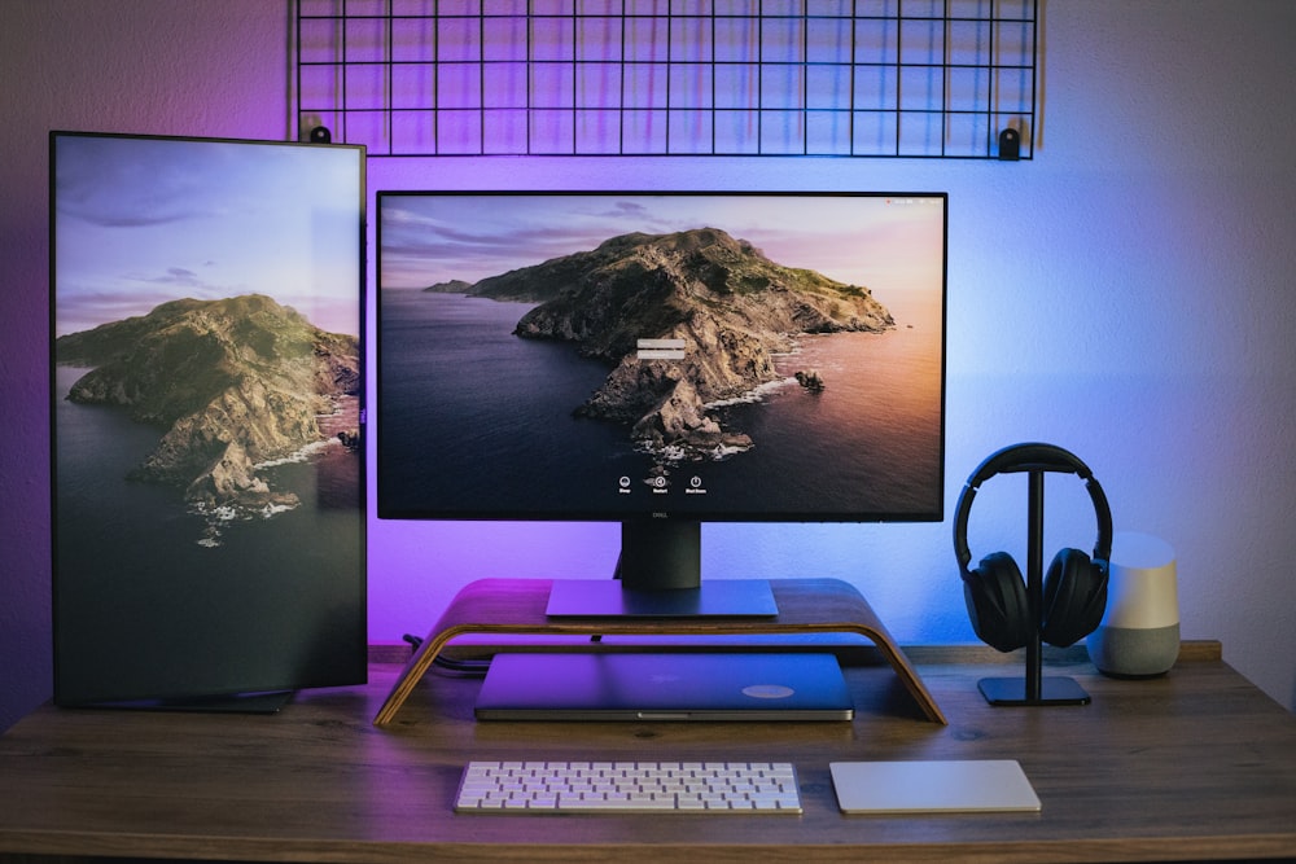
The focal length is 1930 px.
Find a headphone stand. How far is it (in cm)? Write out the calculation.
Pixel: (1034, 645)
Edges: (1032, 702), (1037, 469)
Size in pixels = sqrt((1037 - 1032)^2 + (702 - 469)^2) = 233 px
Real size: about 23.4 cm
Depth = focal length * real size / size in pixels = 1930 * 23.4 / 233 = 193.8 cm
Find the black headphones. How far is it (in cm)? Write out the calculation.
Pixel: (1063, 577)
Edges: (1032, 444), (1032, 636)
Size in pixels = 636 - 444 = 192 px
Real size: about 19.1 cm
Depth = focal length * real size / size in pixels = 1930 * 19.1 / 192 = 192.0 cm
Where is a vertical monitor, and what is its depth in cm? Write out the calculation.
Pixel: (206, 416)
Edges: (206, 140), (206, 696)
Size in pixels = 696 - 140 = 556 px
Real size: about 54.8 cm
Depth = focal length * real size / size in pixels = 1930 * 54.8 / 556 = 190.2 cm
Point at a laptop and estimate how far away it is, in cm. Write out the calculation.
Pixel: (664, 687)
Edges: (482, 687), (845, 687)
Size in pixels = 845 - 482 = 363 px
Real size: about 35.8 cm
Depth = focal length * real size / size in pixels = 1930 * 35.8 / 363 = 190.3 cm
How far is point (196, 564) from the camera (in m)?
1.904
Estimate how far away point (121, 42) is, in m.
2.123
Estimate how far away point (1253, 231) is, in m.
2.150
